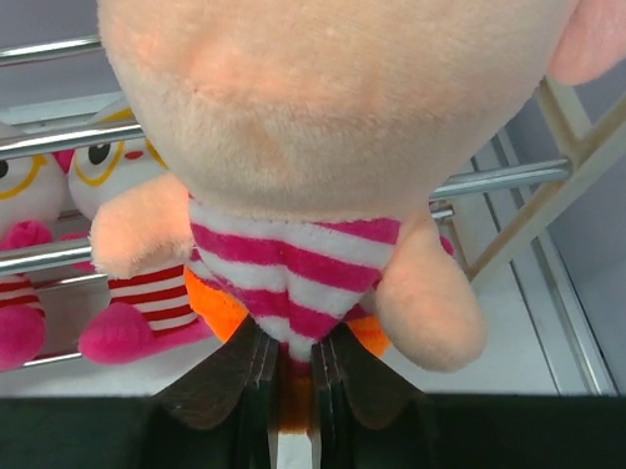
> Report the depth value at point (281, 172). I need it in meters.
0.081 m
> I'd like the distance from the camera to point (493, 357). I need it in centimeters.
37.5 cm
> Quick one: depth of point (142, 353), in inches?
11.9 in
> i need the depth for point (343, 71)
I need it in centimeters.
7.0 cm
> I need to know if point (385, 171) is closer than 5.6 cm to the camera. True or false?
False
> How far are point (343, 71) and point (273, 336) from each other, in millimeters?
59 mm
